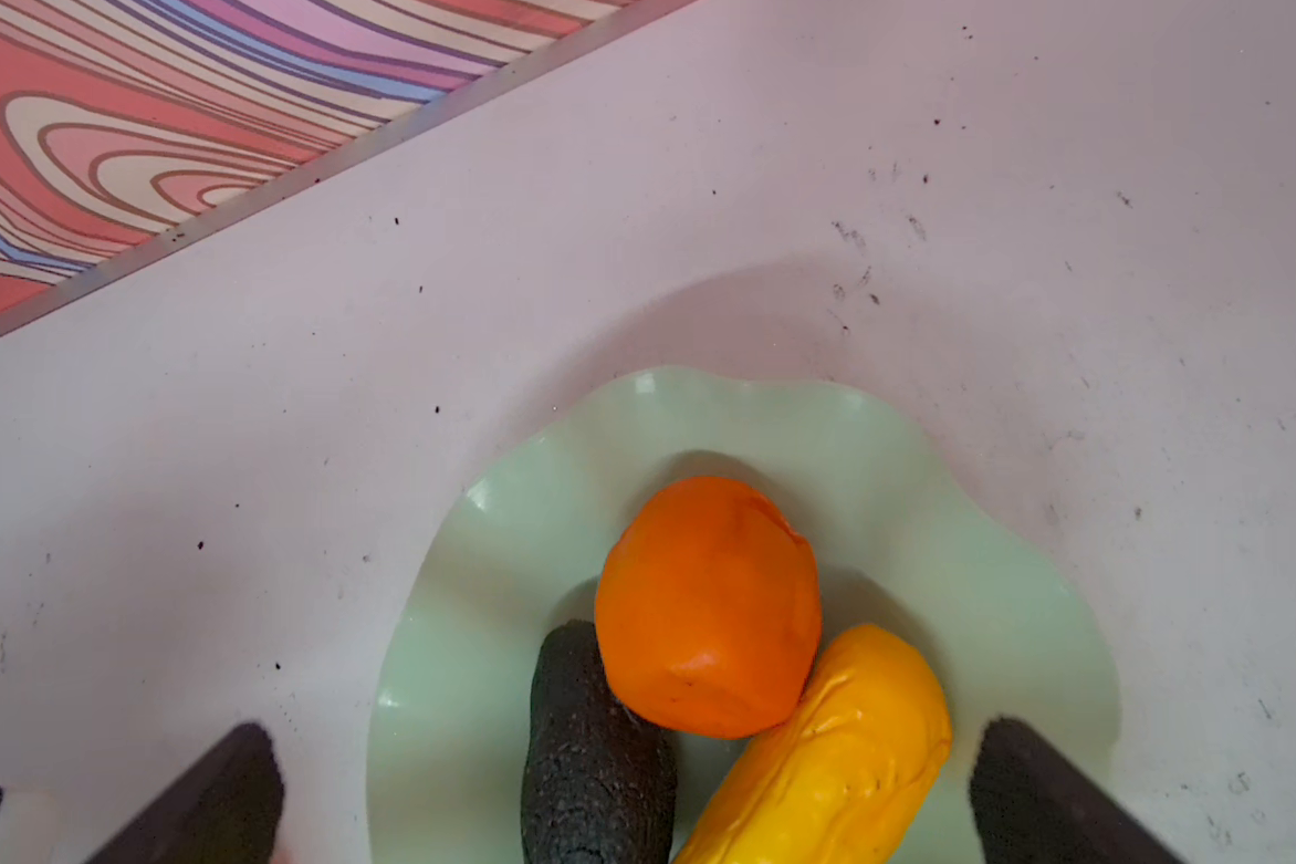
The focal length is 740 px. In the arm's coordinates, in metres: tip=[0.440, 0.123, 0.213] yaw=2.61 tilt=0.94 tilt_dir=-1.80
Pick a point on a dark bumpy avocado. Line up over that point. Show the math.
Dark bumpy avocado: at (595, 809)
Going straight down, the gripper lands at: (796, 719)
Gap right in the image: about -0.065 m
Gap up in the image: about -0.024 m
Image right, in the arm's axes = (cos(yaw), sin(yaw)) = (cos(2.61), sin(2.61)) = (-0.862, 0.507)
Image up, in the arm's axes = (-sin(yaw), cos(yaw)) = (-0.507, -0.862)
Move = gap right * image right + gap up * image up = -0.065 * (-0.862, 0.507) + (-0.024) * (-0.507, -0.862) = (0.068, -0.012) m
Goal = tip + move = (0.440, 0.123) + (0.068, -0.012) = (0.508, 0.111) m
Length of the move = sqrt(0.068^2 + (-0.012)^2) = 0.069 m
Lined up before the move (within 0.02 m)? 0.069 >= 0.02, so no
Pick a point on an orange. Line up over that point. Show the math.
Orange: at (706, 615)
Going straight down, the gripper lands at: (796, 719)
Gap right in the image: about -0.019 m
Gap up in the image: about 0.026 m
Image right, in the arm's axes = (cos(yaw), sin(yaw)) = (cos(2.61), sin(2.61)) = (-0.862, 0.507)
Image up, in the arm's axes = (-sin(yaw), cos(yaw)) = (-0.507, -0.862)
Move = gap right * image right + gap up * image up = -0.019 * (-0.862, 0.507) + 0.026 * (-0.507, -0.862) = (0.003, -0.032) m
Goal = tip + move = (0.440, 0.123) + (0.003, -0.032) = (0.443, 0.091) m
Length of the move = sqrt(0.003^2 + (-0.032)^2) = 0.032 m
Lined up before the move (within 0.02 m)? 0.032 >= 0.02, so no
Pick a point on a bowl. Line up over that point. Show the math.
Bowl: at (927, 570)
Going straight down, the gripper lands at: (796, 719)
Gap right in the image: about 0.043 m
Gap up in the image: about 0.039 m
Image right, in the arm's axes = (cos(yaw), sin(yaw)) = (cos(2.61), sin(2.61)) = (-0.862, 0.507)
Image up, in the arm's axes = (-sin(yaw), cos(yaw)) = (-0.507, -0.862)
Move = gap right * image right + gap up * image up = 0.043 * (-0.862, 0.507) + 0.039 * (-0.507, -0.862) = (-0.057, -0.012) m
Goal = tip + move = (0.440, 0.123) + (-0.057, -0.012) = (0.383, 0.111) m
Length of the move = sqrt((-0.057)^2 + (-0.012)^2) = 0.058 m
Lined up before the move (within 0.02 m)? 0.058 >= 0.02, so no
